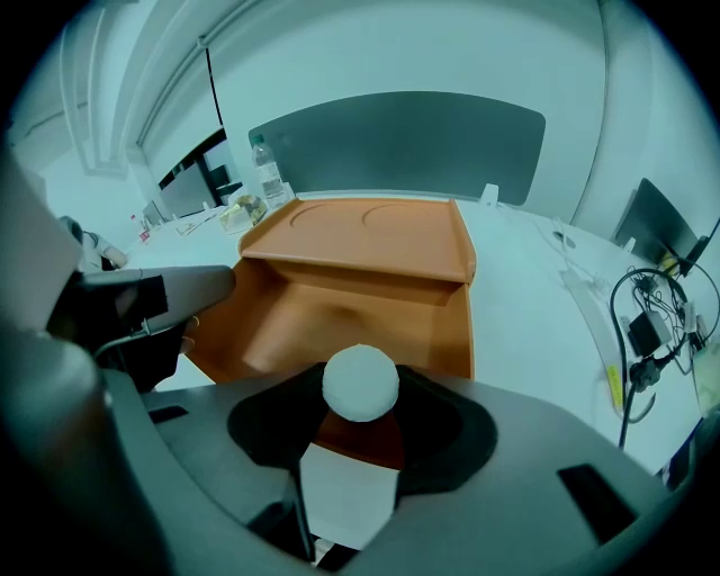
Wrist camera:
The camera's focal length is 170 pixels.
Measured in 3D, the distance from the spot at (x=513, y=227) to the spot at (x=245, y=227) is 65.2 centimetres.
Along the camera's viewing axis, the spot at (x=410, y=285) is 16.1 centimetres out.
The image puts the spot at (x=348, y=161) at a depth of 40.5 centimetres.
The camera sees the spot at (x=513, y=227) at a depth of 28.7 centimetres.
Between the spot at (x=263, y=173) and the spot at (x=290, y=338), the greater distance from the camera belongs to the spot at (x=263, y=173).
